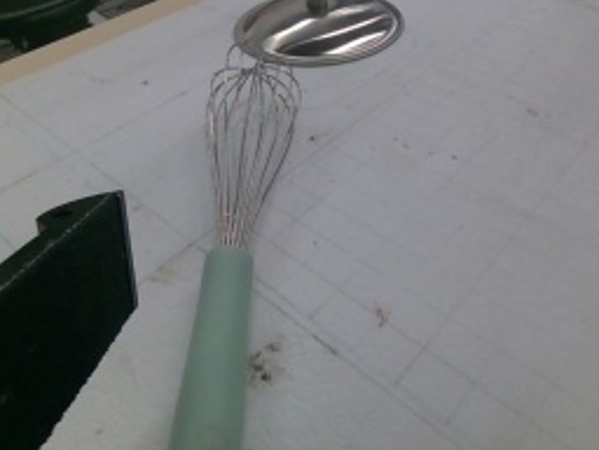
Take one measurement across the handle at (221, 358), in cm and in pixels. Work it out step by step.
True size ≈ 2.2 cm
Opposite edges: (188, 355), (246, 361)
Apparent size = √((246 - 188)² + (361 - 355)²) = 58 px
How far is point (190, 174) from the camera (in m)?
0.31
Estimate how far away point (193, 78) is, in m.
0.39
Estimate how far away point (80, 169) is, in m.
0.32
